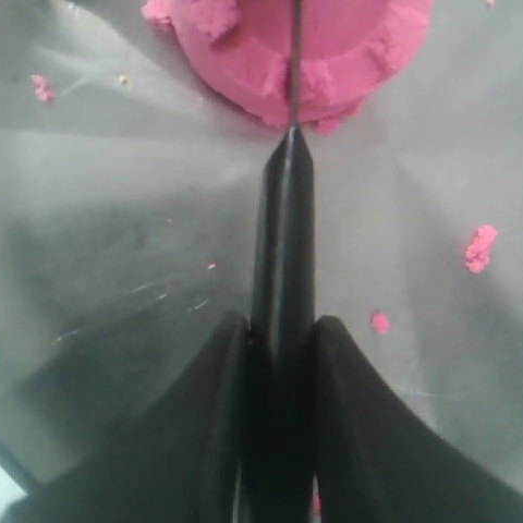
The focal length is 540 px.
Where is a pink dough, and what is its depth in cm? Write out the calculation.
Position in the image: (481, 244)
Endpoints: (473, 273), (486, 225)
Size in the image = sqrt((486 - 473)^2 + (273 - 225)^2) = 50 px
True size ≈ 1.6 cm
Depth = focal length * true size / size in the image = 540 * 1.6 / 50 = 17.3 cm
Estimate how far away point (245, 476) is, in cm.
6.7
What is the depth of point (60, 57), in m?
0.15
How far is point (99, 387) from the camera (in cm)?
14.4
